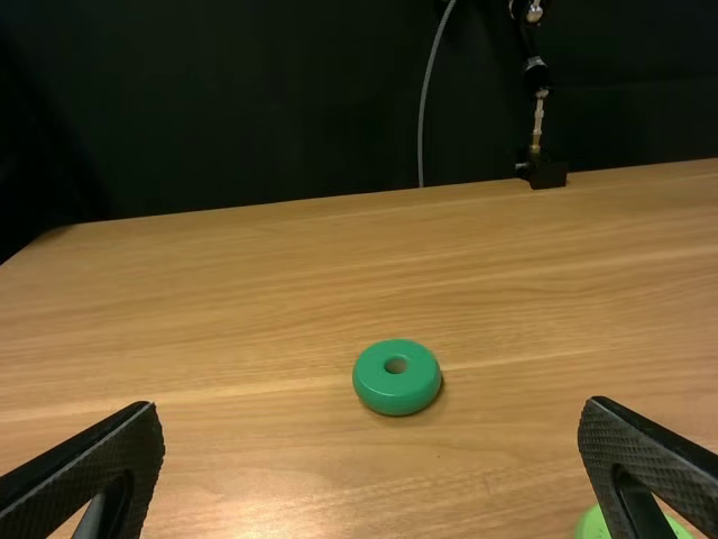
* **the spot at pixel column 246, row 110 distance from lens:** 25 inches.
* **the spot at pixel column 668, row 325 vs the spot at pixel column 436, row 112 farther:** The spot at pixel column 436, row 112.
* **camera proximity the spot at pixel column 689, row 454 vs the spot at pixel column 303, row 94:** The spot at pixel column 689, row 454.
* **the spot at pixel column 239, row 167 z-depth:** 27 inches.
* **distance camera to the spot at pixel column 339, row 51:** 24 inches.
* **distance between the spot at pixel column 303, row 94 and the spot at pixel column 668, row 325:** 21 inches.
